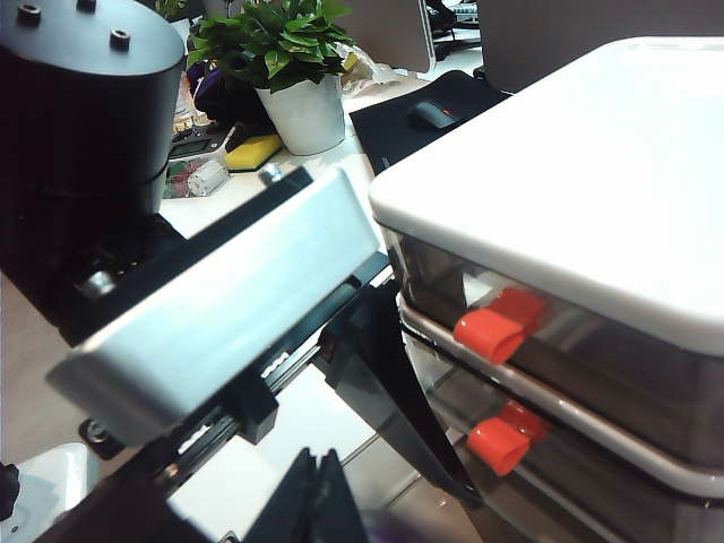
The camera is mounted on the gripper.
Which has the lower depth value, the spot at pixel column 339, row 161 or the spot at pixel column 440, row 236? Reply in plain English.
The spot at pixel column 440, row 236 is closer.
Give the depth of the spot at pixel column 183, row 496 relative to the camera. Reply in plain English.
Approximately 0.400 meters.
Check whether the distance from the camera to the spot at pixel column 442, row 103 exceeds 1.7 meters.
no
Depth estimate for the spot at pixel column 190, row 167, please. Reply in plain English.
It's 0.925 meters away.
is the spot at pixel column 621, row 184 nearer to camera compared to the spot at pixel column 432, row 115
yes
